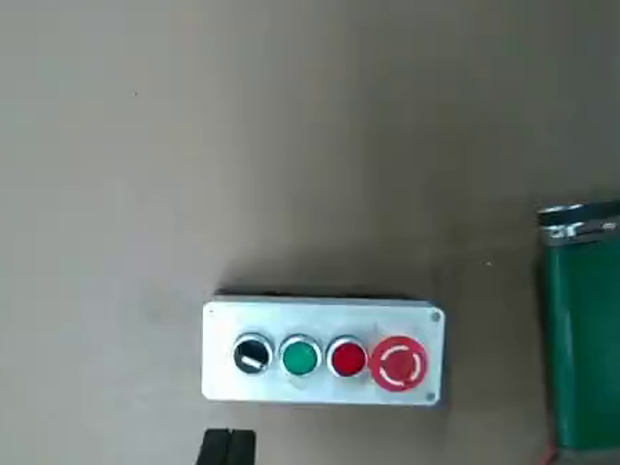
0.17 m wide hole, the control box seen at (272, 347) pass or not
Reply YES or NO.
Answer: YES
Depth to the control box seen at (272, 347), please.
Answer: 37.7 cm
